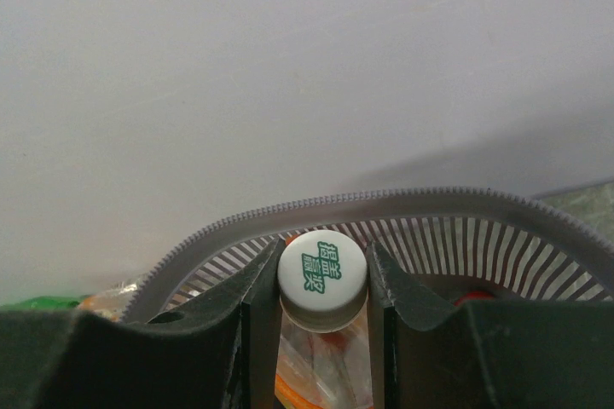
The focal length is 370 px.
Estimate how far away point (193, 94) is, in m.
0.273
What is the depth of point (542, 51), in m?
0.273
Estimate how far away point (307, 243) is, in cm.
12.9
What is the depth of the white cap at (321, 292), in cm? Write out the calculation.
True size ≈ 3.5 cm
Edges: (321, 230), (321, 331)
Size in the image = 331 − 230 = 101 px
Distance = focal length × true size / size in the image = 370 × 3.5 / 101 = 12.8 cm
